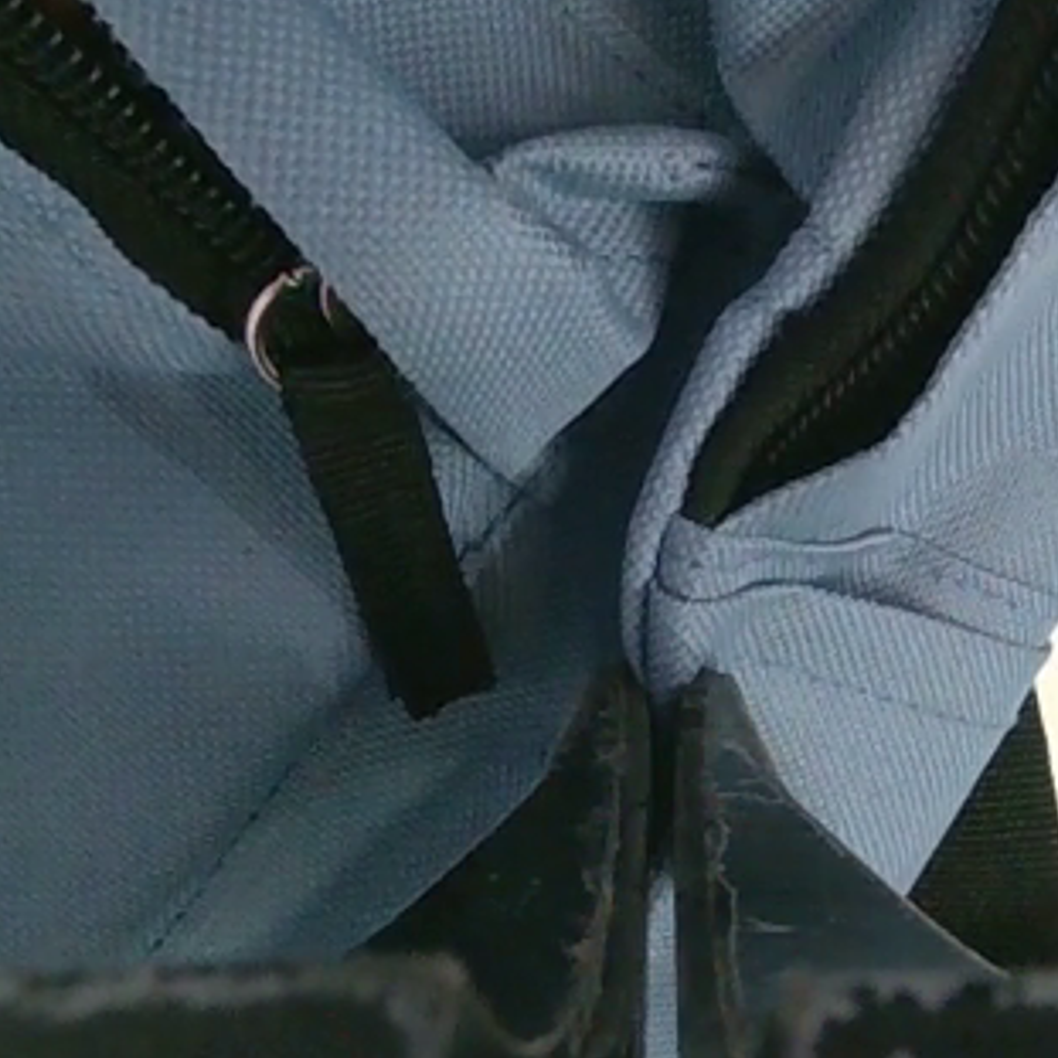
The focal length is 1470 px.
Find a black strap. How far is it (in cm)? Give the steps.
Pixel: (362, 437)
Edges: (326, 350), (457, 697)
Apparent size = sqrt((457 - 326)^2 + (697 - 350)^2) = 371 px
Real size ≈ 4.1 cm
Depth = focal length * real size / apparent size = 1470 * 4.1 / 371 = 16.2 cm
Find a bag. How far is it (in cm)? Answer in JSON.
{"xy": [141, 284], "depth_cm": 15.4}
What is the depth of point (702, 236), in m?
0.154
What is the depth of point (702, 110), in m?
0.159
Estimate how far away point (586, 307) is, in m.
0.142
